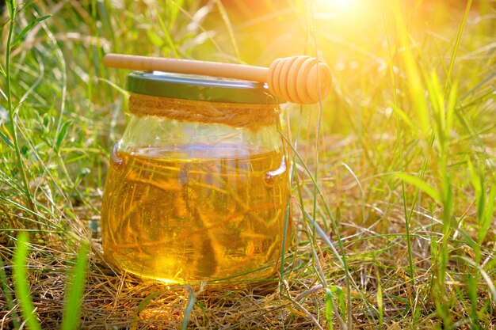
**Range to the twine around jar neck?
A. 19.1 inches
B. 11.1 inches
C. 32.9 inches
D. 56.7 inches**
A

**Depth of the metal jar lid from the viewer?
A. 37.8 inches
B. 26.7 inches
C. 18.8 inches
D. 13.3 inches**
C

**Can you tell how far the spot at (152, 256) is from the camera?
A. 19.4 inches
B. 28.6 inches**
A

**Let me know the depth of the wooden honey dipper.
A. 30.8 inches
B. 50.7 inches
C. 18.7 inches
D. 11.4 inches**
C

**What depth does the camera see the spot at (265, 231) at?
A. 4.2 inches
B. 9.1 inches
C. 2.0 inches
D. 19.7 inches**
D

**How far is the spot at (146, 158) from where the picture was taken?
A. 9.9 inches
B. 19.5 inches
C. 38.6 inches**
B

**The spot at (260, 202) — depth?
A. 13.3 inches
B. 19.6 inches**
B

